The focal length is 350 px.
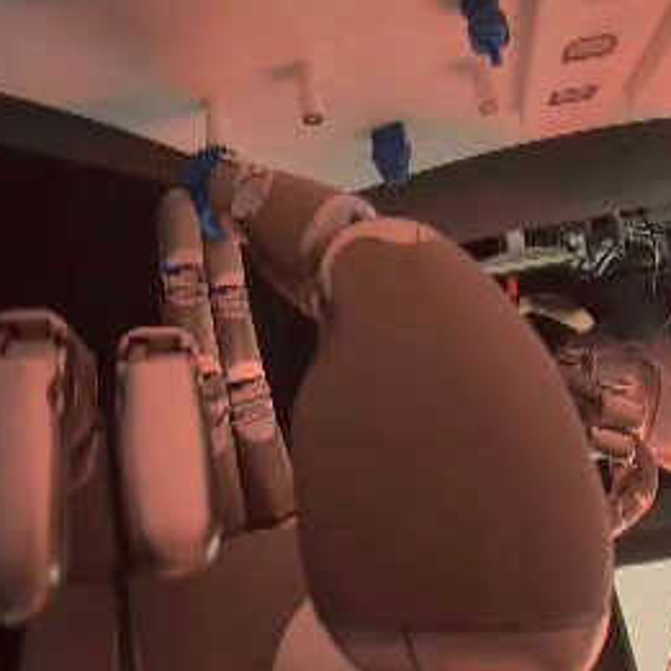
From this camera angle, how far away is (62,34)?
67mm

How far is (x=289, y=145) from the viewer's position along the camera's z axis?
177 mm

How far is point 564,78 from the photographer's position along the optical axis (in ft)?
0.41

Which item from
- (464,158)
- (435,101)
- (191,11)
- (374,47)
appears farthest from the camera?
(464,158)

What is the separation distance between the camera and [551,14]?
0.285ft

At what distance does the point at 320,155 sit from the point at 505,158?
14.5cm

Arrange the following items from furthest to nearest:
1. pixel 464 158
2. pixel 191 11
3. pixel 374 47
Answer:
pixel 464 158 → pixel 374 47 → pixel 191 11

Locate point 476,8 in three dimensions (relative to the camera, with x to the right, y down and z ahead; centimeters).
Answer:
(4.8, -8.4, 8.9)

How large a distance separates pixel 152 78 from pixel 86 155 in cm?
5.9

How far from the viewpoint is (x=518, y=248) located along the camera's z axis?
1352 millimetres

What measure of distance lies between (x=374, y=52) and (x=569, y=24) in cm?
7.5

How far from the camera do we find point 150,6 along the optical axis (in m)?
0.07

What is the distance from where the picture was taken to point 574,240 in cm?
126.9

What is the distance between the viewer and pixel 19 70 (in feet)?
0.23

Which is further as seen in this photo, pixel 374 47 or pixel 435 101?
pixel 435 101

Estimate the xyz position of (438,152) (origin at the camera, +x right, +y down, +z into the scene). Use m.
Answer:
(0.070, -0.098, 0.217)

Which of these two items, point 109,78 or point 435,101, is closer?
point 109,78

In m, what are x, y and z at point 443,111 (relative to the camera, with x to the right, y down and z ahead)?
(0.058, -0.094, 0.165)

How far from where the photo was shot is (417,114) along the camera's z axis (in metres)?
0.17

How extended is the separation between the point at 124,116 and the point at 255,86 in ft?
0.18

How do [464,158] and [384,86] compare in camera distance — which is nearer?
[384,86]

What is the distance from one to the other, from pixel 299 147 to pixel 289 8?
93 mm

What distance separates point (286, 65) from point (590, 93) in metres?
0.15
